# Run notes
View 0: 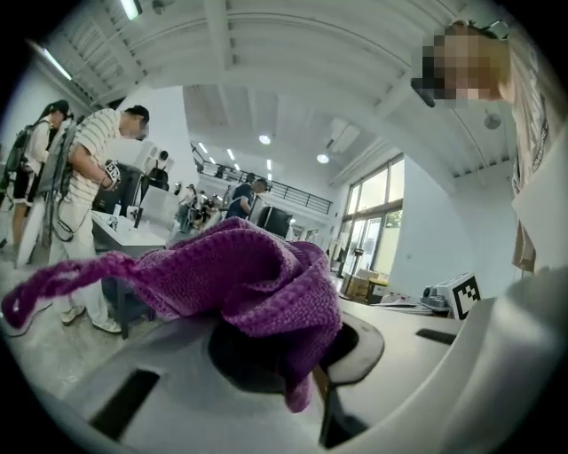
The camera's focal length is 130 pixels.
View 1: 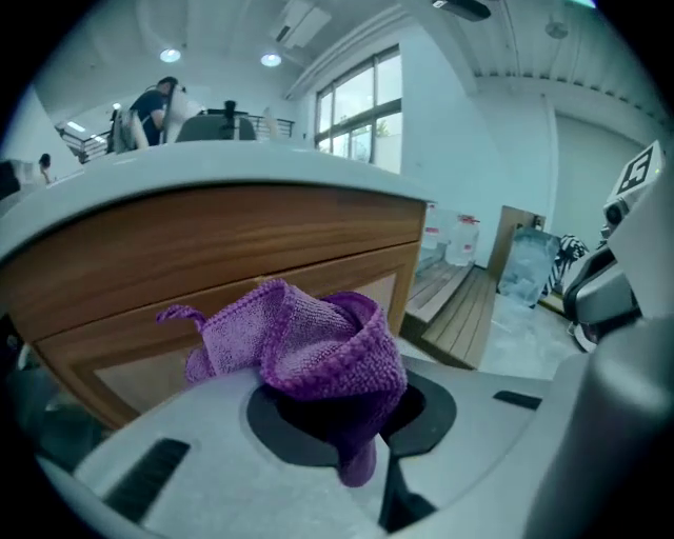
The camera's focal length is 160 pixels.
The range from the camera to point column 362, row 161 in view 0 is 4.4 metres.
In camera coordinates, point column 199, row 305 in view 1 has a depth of 0.1 metres.
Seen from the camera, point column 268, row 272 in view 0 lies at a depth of 0.1 metres.
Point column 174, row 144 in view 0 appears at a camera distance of 2.7 metres.
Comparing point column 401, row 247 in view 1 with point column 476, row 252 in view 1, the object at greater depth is point column 476, row 252 in view 1.
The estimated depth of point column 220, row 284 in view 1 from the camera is 0.1 metres.
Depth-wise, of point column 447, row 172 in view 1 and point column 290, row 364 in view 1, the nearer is point column 290, row 364 in view 1.
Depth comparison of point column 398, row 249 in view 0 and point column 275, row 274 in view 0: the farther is point column 398, row 249 in view 0.
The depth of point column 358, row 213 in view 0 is 4.7 metres.
